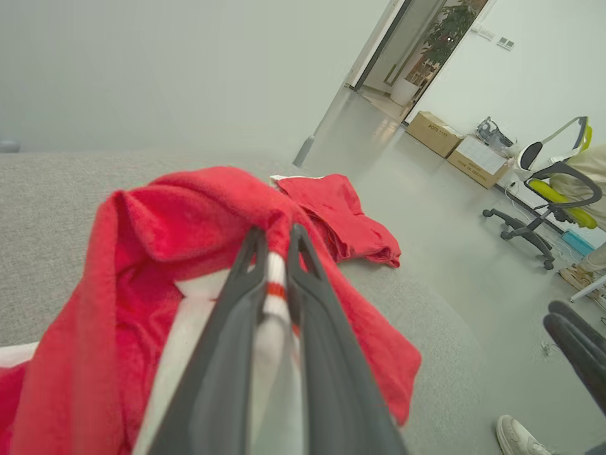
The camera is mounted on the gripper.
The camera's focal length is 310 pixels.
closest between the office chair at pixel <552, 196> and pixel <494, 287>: pixel <494, 287>
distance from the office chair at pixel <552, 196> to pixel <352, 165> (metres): 1.18
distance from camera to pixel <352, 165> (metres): 1.96
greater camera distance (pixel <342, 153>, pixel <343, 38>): pixel <342, 153>
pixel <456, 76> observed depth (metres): 3.12
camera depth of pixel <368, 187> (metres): 1.81
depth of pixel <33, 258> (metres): 0.18
